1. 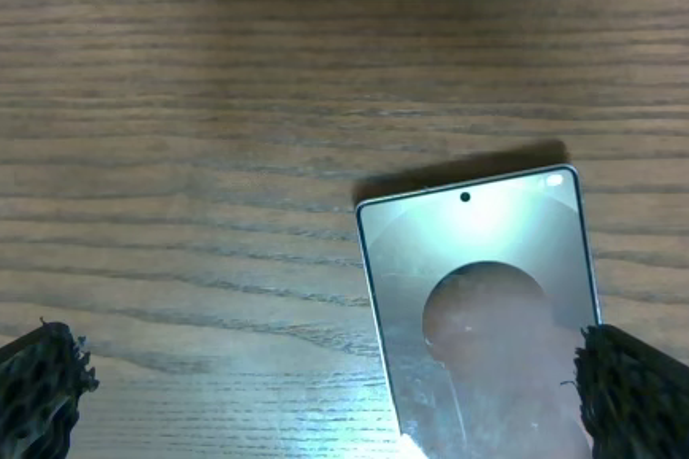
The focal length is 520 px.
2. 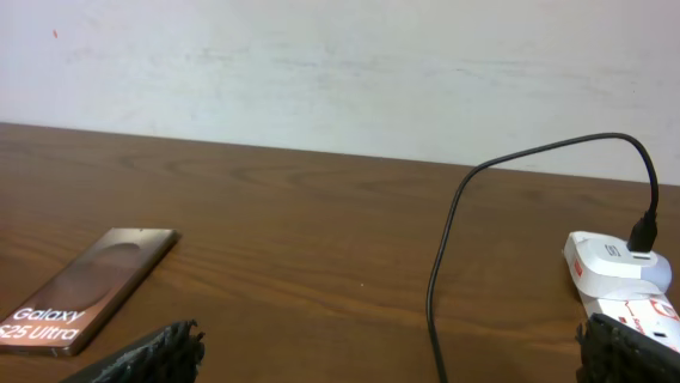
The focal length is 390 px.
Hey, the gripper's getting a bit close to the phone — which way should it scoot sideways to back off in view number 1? Left.
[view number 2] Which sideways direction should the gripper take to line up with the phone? Left.
